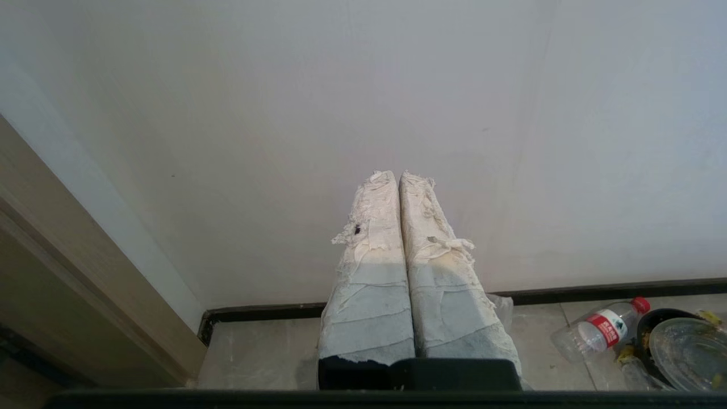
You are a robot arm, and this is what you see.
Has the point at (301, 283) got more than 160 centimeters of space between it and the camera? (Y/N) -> N.
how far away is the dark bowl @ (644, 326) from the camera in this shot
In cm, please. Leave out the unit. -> 70.2
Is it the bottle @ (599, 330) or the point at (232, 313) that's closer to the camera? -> bottle @ (599, 330)
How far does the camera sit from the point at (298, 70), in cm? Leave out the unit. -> 46.2
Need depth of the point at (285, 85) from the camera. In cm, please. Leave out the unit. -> 47.6
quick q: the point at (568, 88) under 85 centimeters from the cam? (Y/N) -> Y.
